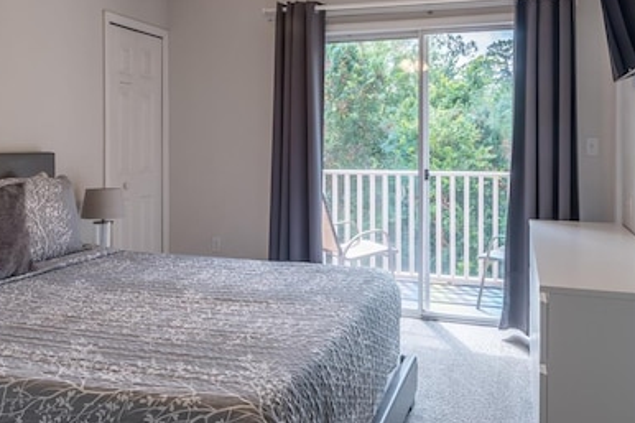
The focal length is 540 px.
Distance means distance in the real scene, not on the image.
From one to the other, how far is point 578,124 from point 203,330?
283cm

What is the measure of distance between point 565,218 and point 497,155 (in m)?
0.64

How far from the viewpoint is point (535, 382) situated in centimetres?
229

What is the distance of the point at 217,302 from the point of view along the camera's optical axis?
2071mm

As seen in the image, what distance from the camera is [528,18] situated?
334cm

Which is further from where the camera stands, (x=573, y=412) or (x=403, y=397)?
(x=403, y=397)

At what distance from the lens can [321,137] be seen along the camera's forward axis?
386 centimetres

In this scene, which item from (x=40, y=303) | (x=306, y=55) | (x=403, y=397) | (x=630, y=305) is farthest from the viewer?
(x=306, y=55)

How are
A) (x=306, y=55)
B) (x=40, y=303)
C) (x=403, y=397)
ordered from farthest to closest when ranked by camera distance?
(x=306, y=55) > (x=403, y=397) > (x=40, y=303)

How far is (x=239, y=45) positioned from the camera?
4.13 m

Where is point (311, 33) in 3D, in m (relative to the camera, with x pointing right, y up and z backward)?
(-0.04, 1.28, -3.75)

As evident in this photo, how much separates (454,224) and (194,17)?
2656 mm

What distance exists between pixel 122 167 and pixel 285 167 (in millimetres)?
1196

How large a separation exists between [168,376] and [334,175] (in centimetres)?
302

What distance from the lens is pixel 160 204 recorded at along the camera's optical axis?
439 centimetres

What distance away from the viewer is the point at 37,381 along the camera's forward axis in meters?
1.34

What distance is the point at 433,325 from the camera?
3886mm

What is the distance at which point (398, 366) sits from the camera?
2.50 metres

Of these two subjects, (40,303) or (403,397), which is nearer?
(40,303)

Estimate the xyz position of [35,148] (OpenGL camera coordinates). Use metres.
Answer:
(-1.69, 0.38, -3.18)

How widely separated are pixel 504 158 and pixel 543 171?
395mm

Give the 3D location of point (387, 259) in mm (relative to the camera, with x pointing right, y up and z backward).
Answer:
(546, -362, -4238)
